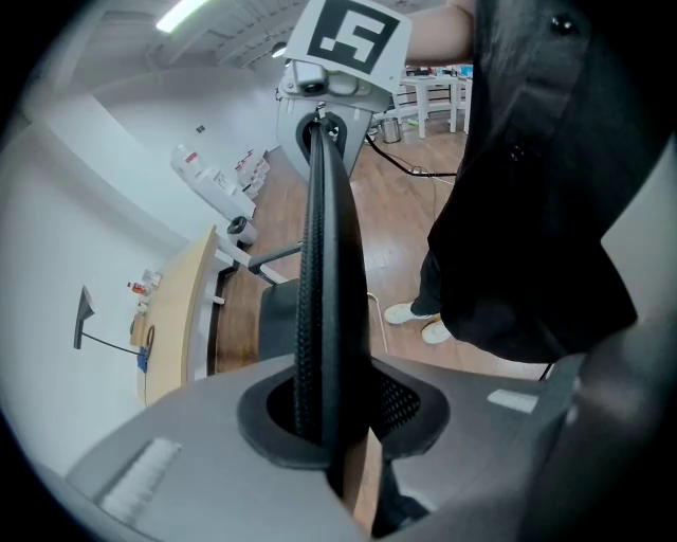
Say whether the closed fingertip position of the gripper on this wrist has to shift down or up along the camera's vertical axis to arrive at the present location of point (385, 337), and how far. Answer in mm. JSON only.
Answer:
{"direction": "down", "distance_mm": 371}

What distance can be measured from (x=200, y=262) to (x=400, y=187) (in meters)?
1.630

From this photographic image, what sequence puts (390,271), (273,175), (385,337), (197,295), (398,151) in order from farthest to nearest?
(273,175), (398,151), (390,271), (385,337), (197,295)

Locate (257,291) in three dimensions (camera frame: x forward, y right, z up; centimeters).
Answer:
(147.4, -80.3, -22.5)

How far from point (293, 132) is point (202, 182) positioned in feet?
7.285

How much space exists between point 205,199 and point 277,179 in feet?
4.024

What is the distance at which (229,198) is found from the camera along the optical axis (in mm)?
1698

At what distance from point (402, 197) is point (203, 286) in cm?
156.8

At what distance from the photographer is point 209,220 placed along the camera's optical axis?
1439 millimetres

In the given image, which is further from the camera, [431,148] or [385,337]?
[431,148]

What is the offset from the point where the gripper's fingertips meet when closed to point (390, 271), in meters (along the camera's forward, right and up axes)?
(0.967, 0.359, 0.036)

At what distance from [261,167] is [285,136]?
132.29 inches

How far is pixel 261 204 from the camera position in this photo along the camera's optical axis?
2178 millimetres

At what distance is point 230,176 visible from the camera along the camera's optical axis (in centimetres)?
215.4

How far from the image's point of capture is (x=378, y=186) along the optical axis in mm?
1473

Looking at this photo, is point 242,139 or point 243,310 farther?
point 242,139

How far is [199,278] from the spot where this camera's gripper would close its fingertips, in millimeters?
764

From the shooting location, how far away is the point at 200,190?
145.6 cm

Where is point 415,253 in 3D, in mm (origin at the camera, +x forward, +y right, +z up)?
(1067, 549, 111)

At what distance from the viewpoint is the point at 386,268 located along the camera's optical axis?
3.596 ft

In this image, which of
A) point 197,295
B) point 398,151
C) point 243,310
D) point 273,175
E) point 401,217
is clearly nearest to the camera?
point 197,295

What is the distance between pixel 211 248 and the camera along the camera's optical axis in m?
0.660

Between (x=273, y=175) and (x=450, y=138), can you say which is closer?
(x=450, y=138)

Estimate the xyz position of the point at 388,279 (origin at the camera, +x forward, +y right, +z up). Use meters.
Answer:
(1.057, 0.345, -0.075)

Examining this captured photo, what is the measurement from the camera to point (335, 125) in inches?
4.98

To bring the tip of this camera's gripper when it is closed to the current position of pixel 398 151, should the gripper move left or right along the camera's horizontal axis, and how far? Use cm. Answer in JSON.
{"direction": "right", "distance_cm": 73.7}

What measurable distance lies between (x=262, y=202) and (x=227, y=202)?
56.0cm
